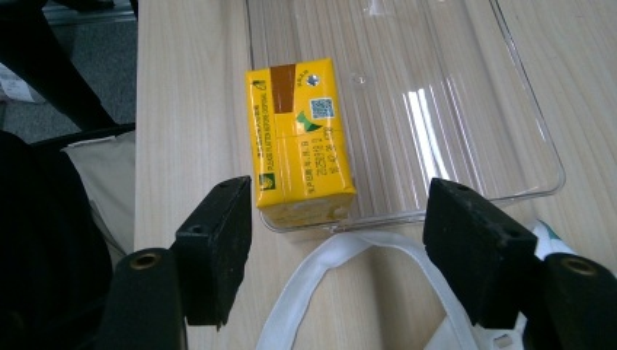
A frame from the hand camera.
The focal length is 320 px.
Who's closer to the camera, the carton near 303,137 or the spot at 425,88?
The carton near 303,137.
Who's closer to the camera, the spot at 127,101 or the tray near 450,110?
The tray near 450,110.
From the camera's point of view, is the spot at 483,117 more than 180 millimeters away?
Yes.
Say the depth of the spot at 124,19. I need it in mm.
Approximately 1100 millimeters.
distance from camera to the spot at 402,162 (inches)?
Around 9.7 inches.
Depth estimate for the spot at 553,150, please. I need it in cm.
The depth is 24.4 centimeters.
